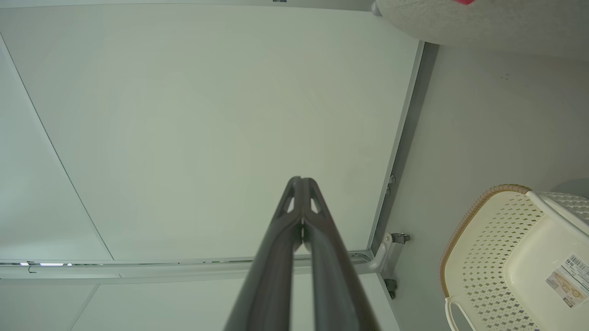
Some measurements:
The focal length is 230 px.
Between point (64, 205) and point (468, 109), the lens is nearest to point (468, 109).
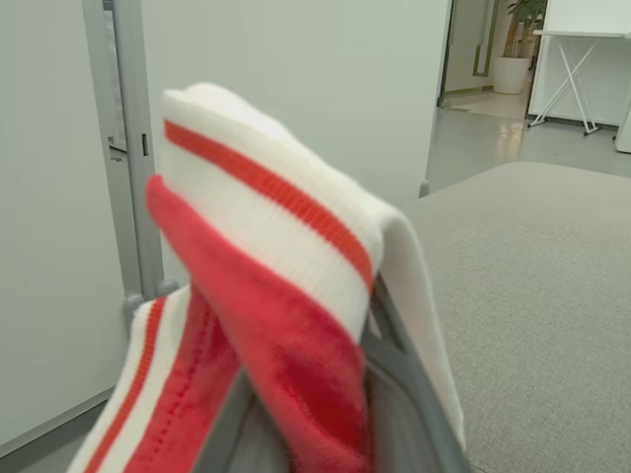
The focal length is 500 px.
Between point (43, 242) and point (366, 103), the lens is nearest to point (43, 242).
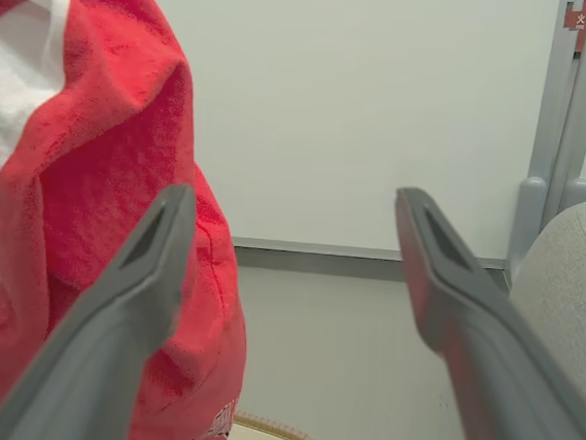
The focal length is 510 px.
Between point (540, 364) and point (556, 292), the lens is nearest to point (540, 364).
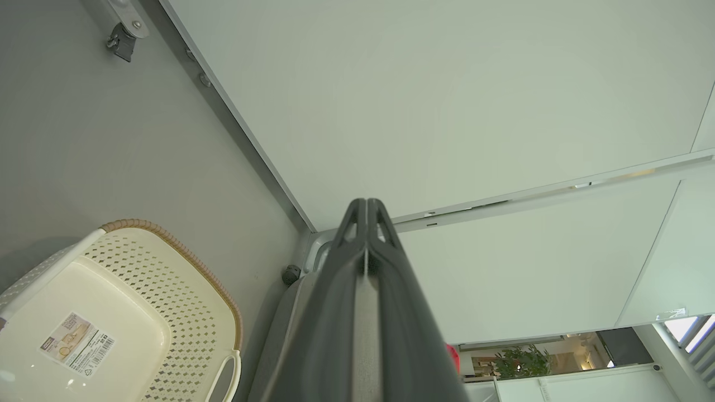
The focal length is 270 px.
Between point (213, 152) and point (300, 243), the lens is nearest to point (213, 152).
